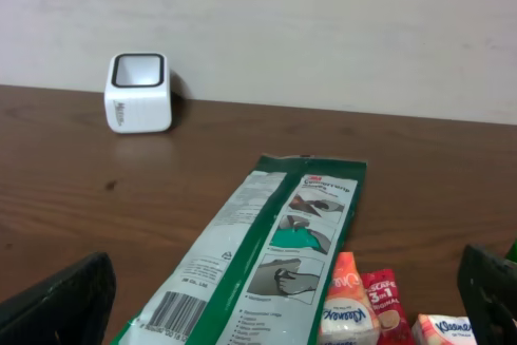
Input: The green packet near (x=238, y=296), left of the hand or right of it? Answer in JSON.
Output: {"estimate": "left"}
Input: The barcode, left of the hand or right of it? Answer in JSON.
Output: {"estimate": "left"}
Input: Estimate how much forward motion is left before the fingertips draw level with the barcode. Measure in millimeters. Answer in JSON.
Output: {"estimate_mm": 104}
